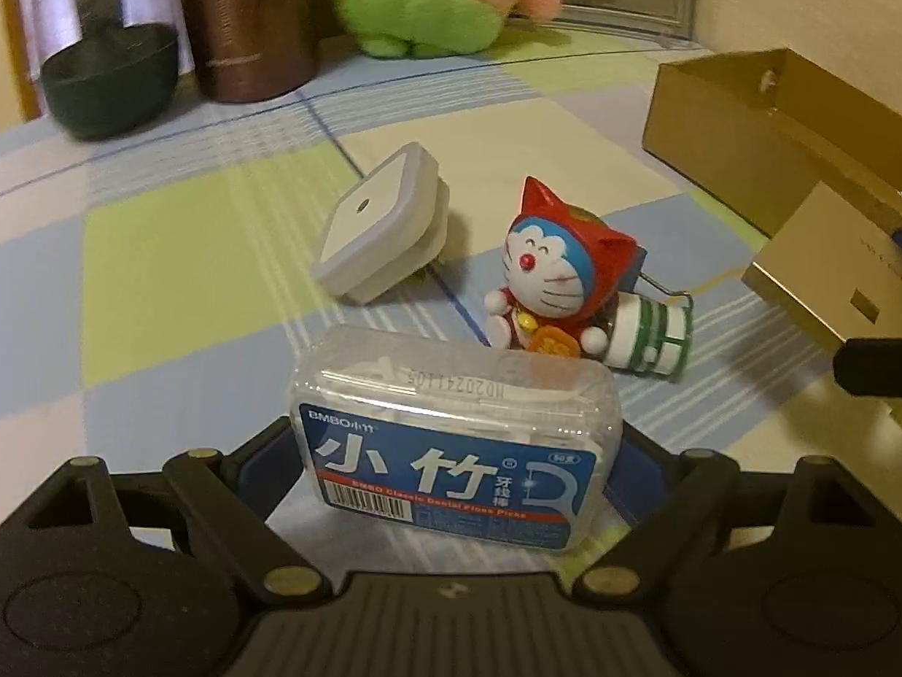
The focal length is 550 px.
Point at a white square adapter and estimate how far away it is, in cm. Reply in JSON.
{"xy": [380, 219], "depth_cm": 21.4}
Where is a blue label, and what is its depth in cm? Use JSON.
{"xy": [453, 442], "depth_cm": 12.3}
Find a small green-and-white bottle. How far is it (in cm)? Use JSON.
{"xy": [650, 332], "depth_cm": 20.2}
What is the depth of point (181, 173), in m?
0.32
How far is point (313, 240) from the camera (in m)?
0.28
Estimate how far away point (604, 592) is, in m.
0.06
